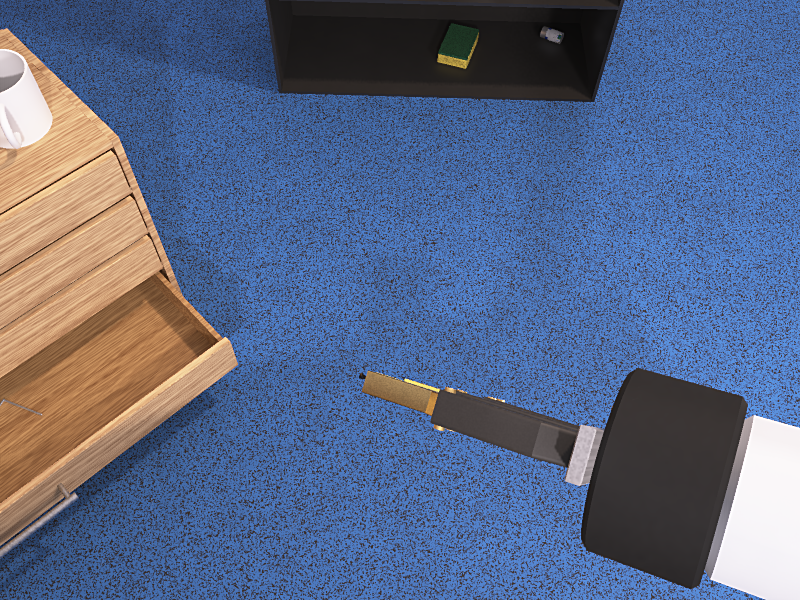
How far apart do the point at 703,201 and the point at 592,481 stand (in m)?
1.473

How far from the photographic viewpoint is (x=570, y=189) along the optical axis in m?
1.639

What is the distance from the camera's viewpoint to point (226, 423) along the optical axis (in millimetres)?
1352

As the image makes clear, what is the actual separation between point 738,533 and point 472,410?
10.1 cm

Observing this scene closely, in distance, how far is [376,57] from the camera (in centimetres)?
183.1

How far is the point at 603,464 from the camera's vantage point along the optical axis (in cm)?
28.5

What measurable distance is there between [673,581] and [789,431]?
7.0 cm

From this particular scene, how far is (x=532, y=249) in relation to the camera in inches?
61.27

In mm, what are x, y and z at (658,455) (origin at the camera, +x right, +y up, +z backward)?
(91, -55, -280)

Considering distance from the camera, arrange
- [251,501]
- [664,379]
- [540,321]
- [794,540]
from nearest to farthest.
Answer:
[794,540] → [664,379] → [251,501] → [540,321]

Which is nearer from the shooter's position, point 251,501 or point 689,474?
point 689,474

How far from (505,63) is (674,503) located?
1.676 m

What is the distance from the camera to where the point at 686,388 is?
300 mm

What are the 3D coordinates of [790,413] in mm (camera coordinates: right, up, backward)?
(678, -197, -1378)

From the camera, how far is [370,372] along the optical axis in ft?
1.108

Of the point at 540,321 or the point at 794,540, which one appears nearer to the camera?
the point at 794,540

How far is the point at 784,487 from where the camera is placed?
27.0cm

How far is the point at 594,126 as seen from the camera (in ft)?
5.693

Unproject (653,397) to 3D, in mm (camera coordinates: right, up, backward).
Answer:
(94, -36, -294)

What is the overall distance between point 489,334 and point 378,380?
1131 millimetres

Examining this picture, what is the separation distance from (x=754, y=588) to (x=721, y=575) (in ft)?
0.037

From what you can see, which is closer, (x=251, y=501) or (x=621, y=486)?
(x=621, y=486)

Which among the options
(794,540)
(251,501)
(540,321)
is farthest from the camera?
(540,321)
